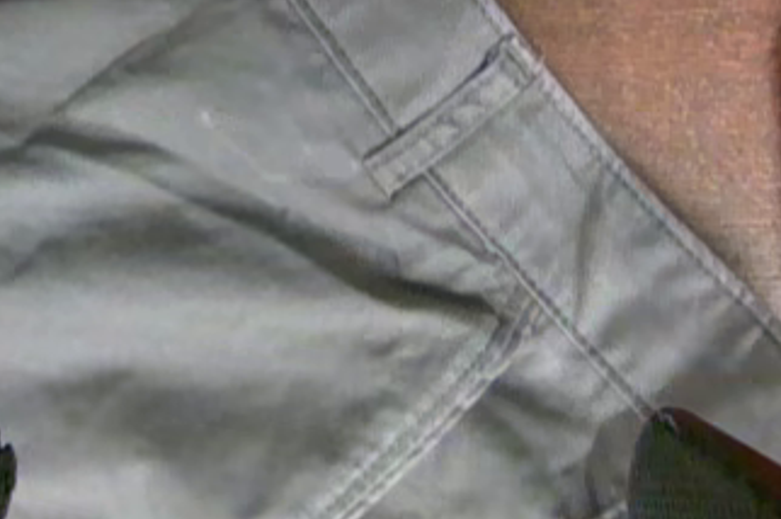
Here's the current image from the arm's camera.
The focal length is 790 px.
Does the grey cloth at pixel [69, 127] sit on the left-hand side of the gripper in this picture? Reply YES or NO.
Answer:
YES.
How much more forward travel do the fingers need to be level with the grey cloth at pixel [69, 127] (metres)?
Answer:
0.128 m.
